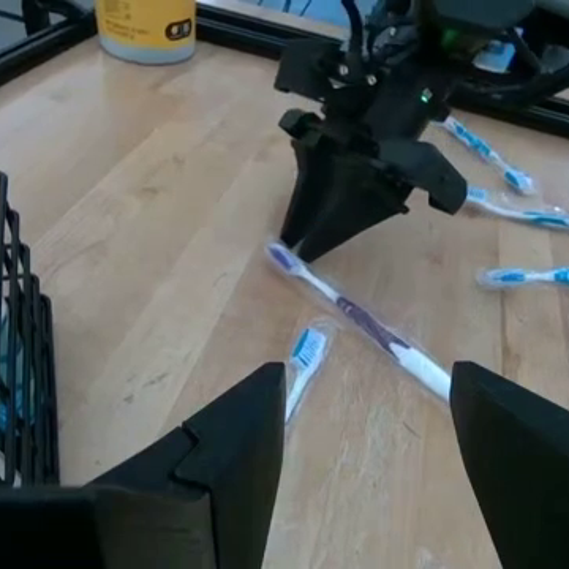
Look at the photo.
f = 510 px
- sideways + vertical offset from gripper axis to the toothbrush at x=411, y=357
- right by 0.049 m, then down by 0.098 m
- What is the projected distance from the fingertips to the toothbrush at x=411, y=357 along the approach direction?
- 0.198 m
